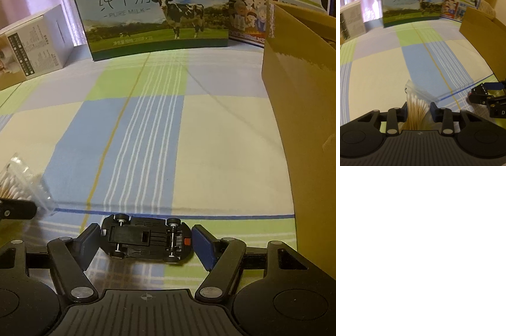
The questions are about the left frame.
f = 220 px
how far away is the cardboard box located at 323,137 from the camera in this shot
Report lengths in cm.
12.3
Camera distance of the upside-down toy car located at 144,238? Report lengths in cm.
13.6
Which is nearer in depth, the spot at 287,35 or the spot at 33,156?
spot at 287,35
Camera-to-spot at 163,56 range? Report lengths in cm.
36.8
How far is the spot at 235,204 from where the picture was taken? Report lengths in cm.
18.2
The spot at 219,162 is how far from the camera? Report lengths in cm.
21.1
